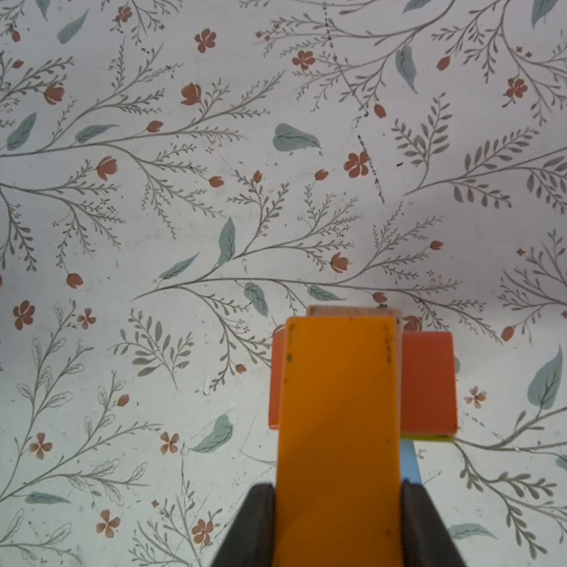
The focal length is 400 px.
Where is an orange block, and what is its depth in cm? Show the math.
Pixel: (336, 474)
Edges: (278, 458), (398, 458)
Apparent size = 398 - 278 = 120 px
Actual size ~ 2.8 cm
Distance from the camera = focal length * actual size / apparent size = 400 * 2.8 / 120 = 9.3 cm
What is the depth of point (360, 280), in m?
0.238
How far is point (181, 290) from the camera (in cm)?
25.0
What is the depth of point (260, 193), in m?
0.256
